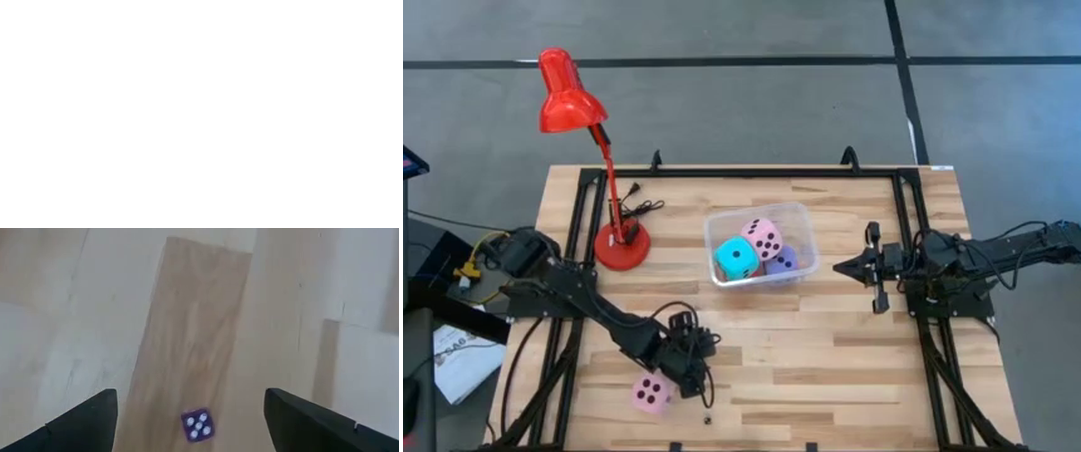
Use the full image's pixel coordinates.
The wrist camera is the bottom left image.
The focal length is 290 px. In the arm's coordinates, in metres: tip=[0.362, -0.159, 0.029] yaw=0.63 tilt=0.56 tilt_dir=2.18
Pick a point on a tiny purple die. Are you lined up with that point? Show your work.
Tiny purple die: at (196, 426)
Going straight down, the gripper lands at: (189, 403)
Gap right in the picture ≈ 0.003 m
Gap up in the picture ≈ -0.011 m
Picture right, in the arm's axes = (cos(yaw), sin(yaw)) = (cos(0.63), sin(0.63)) = (0.808, 0.589)
Picture up, in the arm's axes = (-sin(yaw), cos(yaw)) = (-0.589, 0.808)
Move = gap right × picture right + gap up × picture up = 0.003 × (0.808, 0.589) + (-0.011) × (-0.589, 0.808) = (0.009, -0.007) m
Target = tip + move = (0.362, -0.159) + (0.009, -0.007) = (0.371, -0.166) m
Distance to move = √(0.009² + (-0.007)²) = 0.011 m
Lined up (within 0.02 m)? 0.011 < 0.02, so yes
